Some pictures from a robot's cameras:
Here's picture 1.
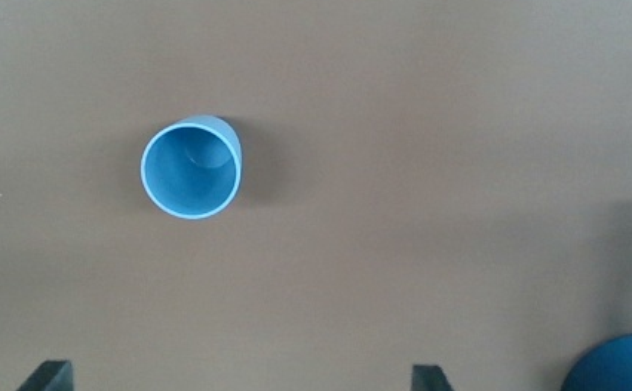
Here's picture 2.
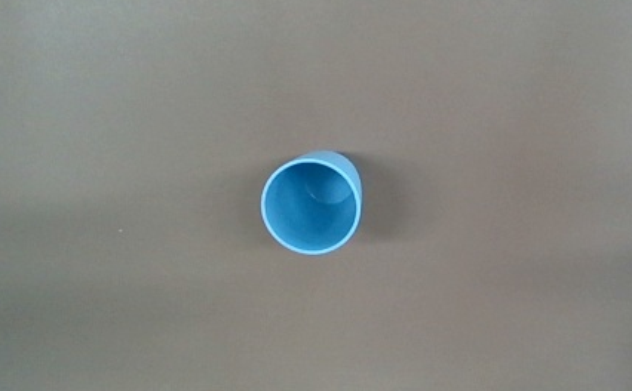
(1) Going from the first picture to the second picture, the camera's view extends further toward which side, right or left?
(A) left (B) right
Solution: (A) left
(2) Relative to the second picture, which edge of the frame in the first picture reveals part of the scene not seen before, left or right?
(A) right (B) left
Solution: (A) right
